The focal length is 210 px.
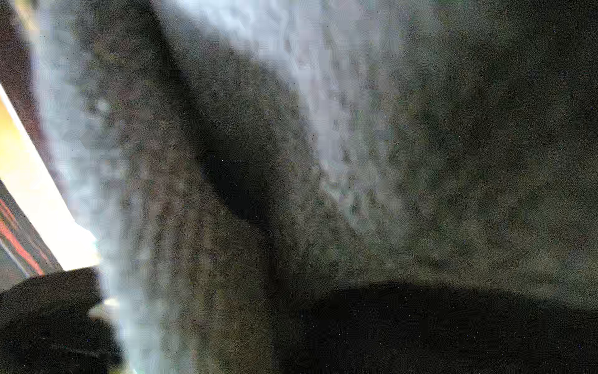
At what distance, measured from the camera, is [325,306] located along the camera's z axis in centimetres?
7.6

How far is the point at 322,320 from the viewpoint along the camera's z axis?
74 mm

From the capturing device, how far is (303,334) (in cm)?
7.1
